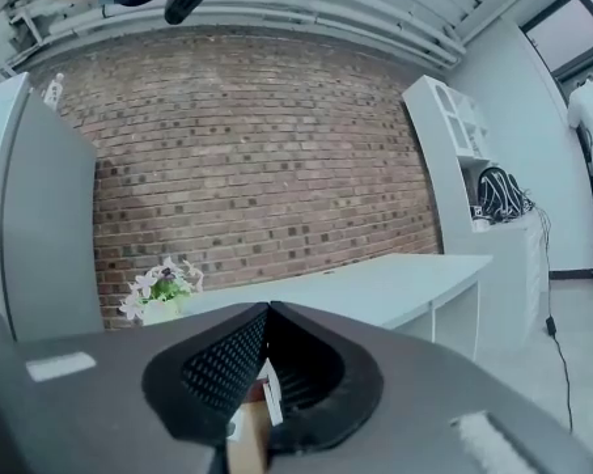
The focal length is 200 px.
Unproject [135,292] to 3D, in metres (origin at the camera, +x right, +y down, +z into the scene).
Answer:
(-0.401, 0.158, 0.405)

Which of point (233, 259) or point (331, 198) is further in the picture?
point (331, 198)

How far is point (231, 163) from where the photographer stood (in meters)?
0.904

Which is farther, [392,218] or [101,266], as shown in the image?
[392,218]

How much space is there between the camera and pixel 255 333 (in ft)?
0.330

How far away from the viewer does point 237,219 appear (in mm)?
913

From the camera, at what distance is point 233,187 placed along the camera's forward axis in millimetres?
908

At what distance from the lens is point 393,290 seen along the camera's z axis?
1.981ft

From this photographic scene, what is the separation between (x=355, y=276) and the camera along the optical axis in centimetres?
83.6

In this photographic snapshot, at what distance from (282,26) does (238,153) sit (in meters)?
1.233

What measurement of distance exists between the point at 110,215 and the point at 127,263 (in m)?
0.255

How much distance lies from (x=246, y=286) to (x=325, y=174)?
2.371ft

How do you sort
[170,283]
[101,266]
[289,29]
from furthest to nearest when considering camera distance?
[289,29], [101,266], [170,283]

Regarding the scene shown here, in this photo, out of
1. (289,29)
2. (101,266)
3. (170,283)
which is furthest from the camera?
(289,29)

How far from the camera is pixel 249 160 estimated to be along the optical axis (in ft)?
3.067

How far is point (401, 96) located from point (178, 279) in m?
1.991

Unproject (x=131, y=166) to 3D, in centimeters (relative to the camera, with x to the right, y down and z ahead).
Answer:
(-81.6, -32.7, 73.3)

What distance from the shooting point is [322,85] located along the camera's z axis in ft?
3.607

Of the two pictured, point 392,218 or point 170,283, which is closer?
point 170,283

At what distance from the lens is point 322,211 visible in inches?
41.70

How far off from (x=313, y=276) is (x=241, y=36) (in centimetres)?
165.2

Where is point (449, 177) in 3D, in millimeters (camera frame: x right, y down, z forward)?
(1043, -359, 1138)

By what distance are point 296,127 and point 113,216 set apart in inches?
43.08
